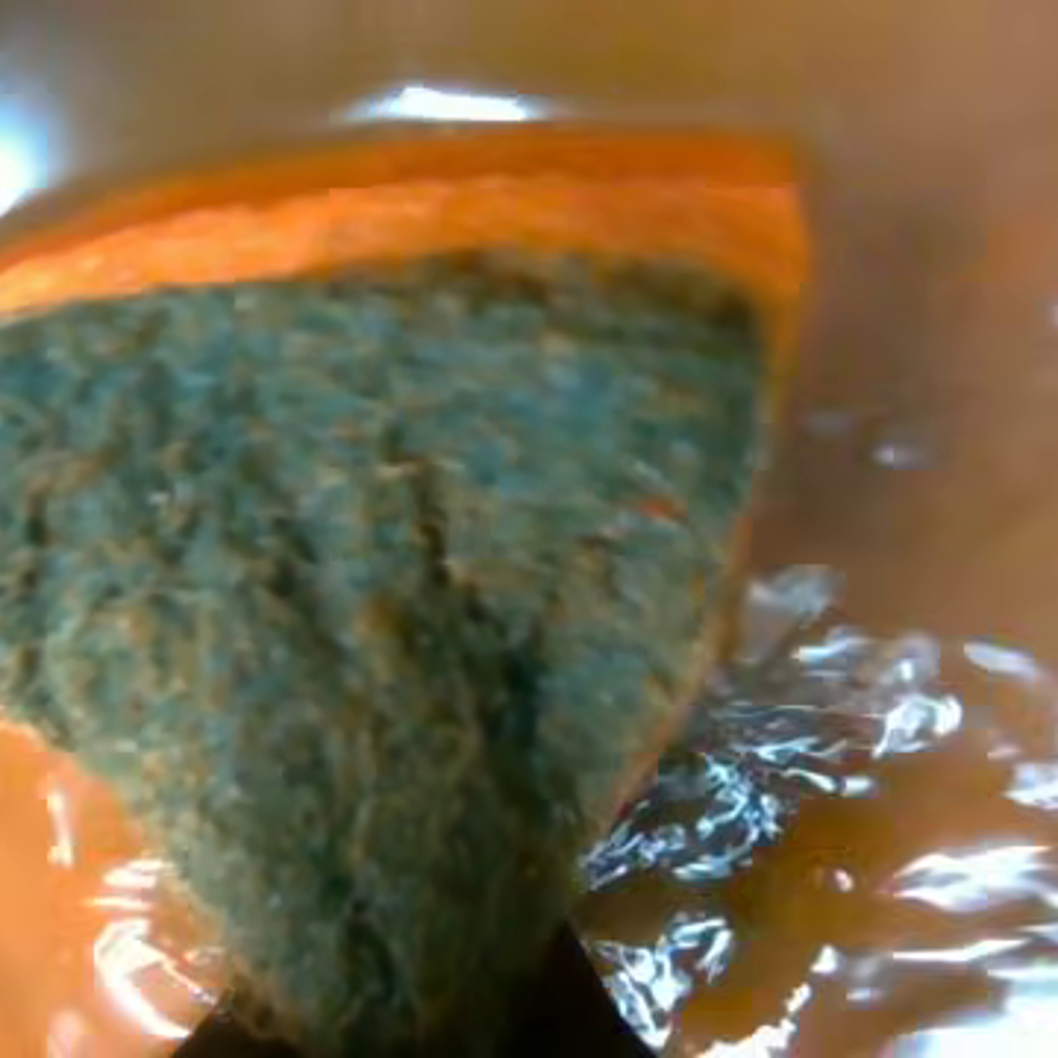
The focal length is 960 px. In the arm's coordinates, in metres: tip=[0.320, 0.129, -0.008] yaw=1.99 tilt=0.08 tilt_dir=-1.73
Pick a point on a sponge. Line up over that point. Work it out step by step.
Sponge: at (362, 559)
Spot straight below the gripper: (413, 864)
Gap right in the image ~ -0.004 m
Gap up in the image ~ 0.036 m
Image right, in the arm's axes = (cos(yaw), sin(yaw)) = (cos(1.99), sin(1.99)) = (-0.407, 0.913)
Image up, in the arm's axes = (-sin(yaw), cos(yaw)) = (-0.913, -0.407)
Move = gap right * image right + gap up * image up = -0.004 * (-0.407, 0.913) + 0.036 * (-0.913, -0.407) = (-0.031, -0.018) m
Target = tip + move = (0.320, 0.129) + (-0.031, -0.018) = (0.289, 0.111) m
Length of the move = sqrt((-0.031)**2 + (-0.018)**2) = 0.036 m
Lined up already (within 0.02 m)? 0.036 >= 0.02, so no
